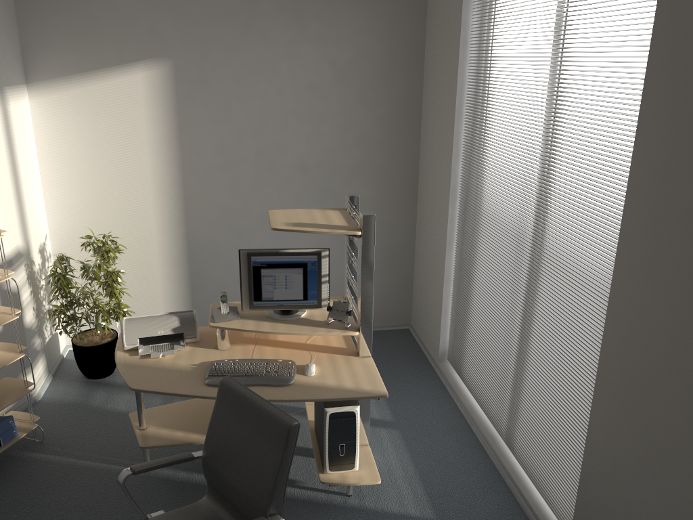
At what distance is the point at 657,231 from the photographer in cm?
217

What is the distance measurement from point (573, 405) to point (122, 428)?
9.29 ft

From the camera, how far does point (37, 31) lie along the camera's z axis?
428 cm

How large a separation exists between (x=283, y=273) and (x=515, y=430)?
1.66 m

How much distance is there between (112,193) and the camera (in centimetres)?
472

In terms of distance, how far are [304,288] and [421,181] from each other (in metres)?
1.94

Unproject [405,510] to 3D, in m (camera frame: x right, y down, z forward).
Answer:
(0.32, 1.37, 3.29)

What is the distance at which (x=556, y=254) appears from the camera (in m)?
3.01

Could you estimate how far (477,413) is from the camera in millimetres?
4110

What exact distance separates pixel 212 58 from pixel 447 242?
2250mm

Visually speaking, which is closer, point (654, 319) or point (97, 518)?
point (654, 319)

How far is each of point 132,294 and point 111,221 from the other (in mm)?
642

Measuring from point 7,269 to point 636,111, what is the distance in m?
3.44

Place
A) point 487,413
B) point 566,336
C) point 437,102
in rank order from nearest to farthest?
point 566,336 → point 487,413 → point 437,102

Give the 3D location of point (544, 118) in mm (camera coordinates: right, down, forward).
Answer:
(1013, -726, 3073)

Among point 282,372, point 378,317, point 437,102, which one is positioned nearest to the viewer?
point 282,372

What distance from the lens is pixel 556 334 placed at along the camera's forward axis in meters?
3.05

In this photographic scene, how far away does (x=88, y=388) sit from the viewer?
175 inches

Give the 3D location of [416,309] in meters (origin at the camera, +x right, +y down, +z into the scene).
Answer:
(0.62, 0.44, 5.34)

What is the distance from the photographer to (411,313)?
216 inches

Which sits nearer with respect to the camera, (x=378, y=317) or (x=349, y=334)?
(x=349, y=334)

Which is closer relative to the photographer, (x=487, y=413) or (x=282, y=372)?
(x=282, y=372)

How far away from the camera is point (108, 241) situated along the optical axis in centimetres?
483
